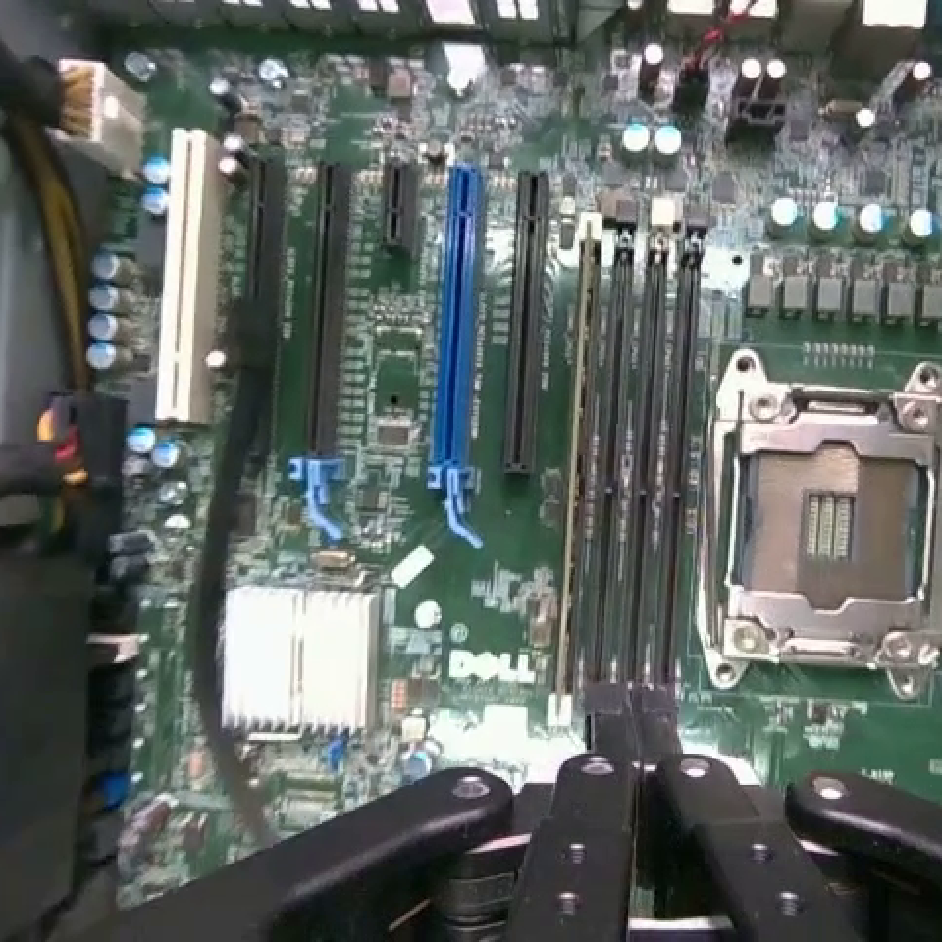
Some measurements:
What would you say the width of the silver heatsink near (305, 658) is?
1: 5.7 in 2: 1.8 in 3: 3.2 in

2: 1.8 in

Please tell me the depth of the empty processor socket near (823, 517) as seen from the camera.
1: 17.9 in 2: 9.3 in

2: 9.3 in

